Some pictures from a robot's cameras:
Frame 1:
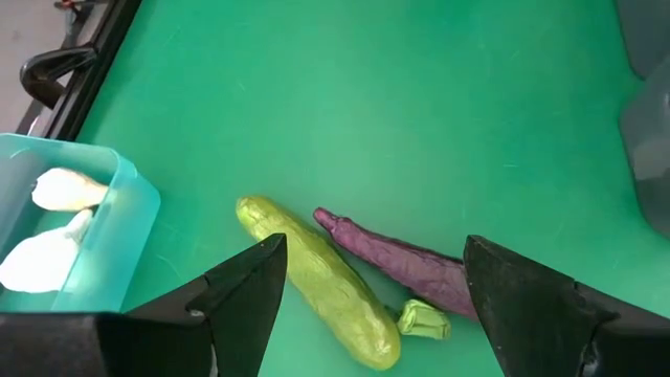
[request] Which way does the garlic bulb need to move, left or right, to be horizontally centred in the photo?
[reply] right
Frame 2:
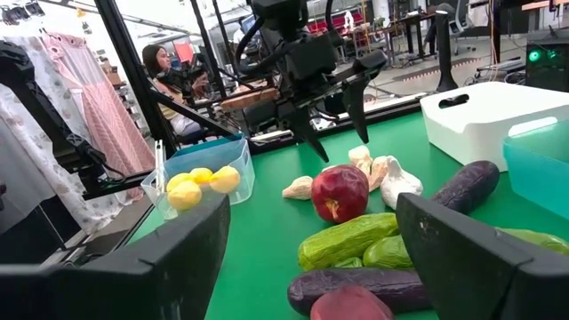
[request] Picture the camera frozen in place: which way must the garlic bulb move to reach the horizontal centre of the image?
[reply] left
